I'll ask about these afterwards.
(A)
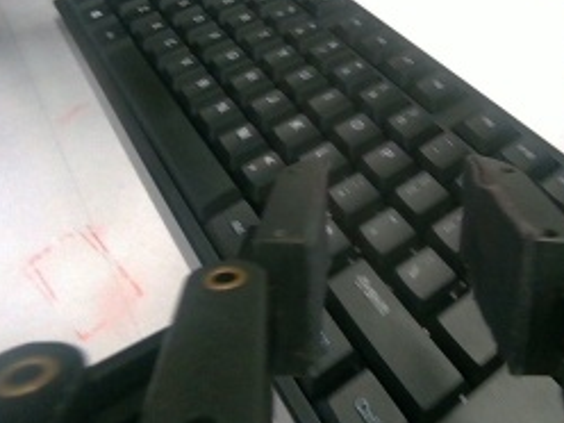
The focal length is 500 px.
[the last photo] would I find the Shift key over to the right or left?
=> right
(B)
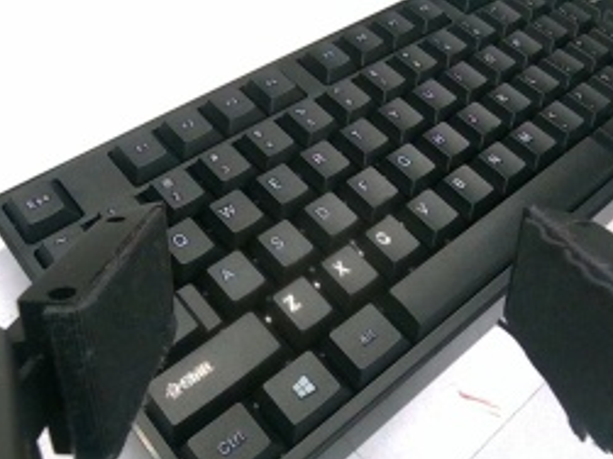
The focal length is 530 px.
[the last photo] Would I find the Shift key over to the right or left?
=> left
